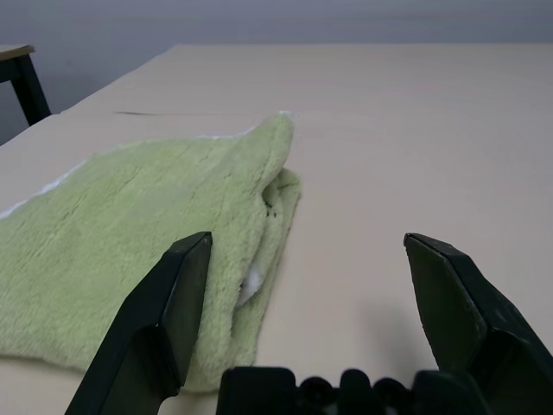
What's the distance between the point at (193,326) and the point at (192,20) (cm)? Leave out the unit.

89.7

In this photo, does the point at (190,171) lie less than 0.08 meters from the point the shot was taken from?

no

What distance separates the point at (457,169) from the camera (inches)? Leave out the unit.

11.5

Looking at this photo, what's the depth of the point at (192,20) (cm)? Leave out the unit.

82.0

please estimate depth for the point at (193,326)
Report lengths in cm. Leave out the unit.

9.8

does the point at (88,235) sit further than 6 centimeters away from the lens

yes

